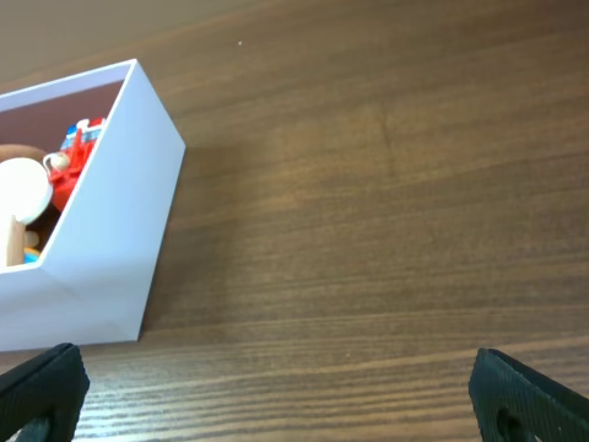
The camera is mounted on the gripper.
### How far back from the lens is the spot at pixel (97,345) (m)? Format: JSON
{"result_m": 0.255}

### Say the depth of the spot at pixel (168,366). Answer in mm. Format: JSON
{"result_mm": 234}

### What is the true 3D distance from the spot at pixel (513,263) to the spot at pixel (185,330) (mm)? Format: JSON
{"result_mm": 197}

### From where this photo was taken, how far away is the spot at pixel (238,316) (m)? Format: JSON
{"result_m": 0.245}

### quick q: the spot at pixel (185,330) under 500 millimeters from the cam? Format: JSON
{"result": true}

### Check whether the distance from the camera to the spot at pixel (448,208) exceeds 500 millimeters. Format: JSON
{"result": false}

